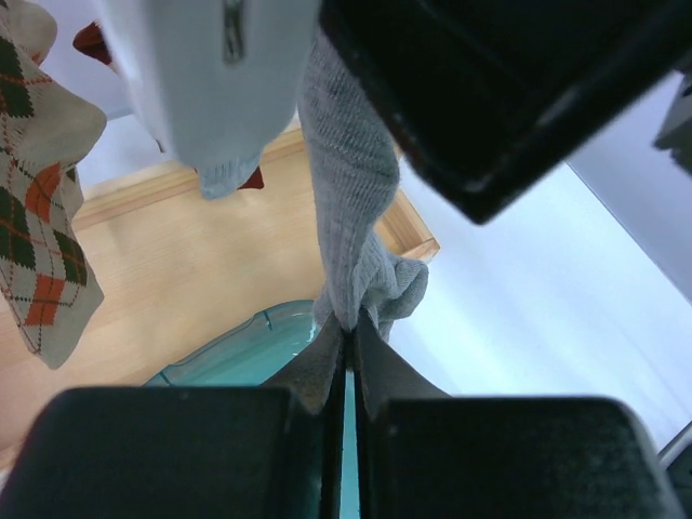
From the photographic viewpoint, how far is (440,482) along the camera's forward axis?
0.030 meters

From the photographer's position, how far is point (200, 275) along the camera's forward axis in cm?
48.0

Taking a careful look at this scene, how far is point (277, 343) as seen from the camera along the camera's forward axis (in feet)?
1.428

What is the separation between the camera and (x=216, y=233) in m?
0.505

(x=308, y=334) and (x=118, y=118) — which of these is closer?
(x=308, y=334)

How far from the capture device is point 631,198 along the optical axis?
0.656 meters

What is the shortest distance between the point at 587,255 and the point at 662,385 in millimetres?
187

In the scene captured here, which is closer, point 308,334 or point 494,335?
point 308,334

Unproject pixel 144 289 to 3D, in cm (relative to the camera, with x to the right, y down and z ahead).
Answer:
(-22.8, 3.1, 46.2)

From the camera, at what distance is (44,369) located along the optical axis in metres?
0.412

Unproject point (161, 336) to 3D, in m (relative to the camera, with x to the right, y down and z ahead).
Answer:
(-0.201, 0.080, 0.445)

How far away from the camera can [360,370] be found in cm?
9.2

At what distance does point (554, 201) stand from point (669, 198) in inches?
6.46

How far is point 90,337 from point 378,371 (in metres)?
0.441

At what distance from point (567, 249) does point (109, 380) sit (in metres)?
0.587

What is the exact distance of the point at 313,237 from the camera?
525 mm

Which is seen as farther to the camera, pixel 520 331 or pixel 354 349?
pixel 520 331
